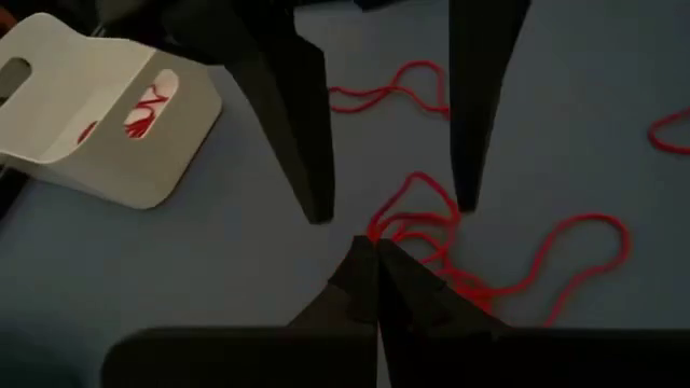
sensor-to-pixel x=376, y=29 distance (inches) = 12.1
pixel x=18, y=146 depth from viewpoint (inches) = 12.7
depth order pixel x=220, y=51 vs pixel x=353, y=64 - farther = pixel x=353, y=64
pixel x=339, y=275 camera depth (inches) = 3.1
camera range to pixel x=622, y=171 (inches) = 7.8
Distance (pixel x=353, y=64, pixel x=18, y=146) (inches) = 12.6
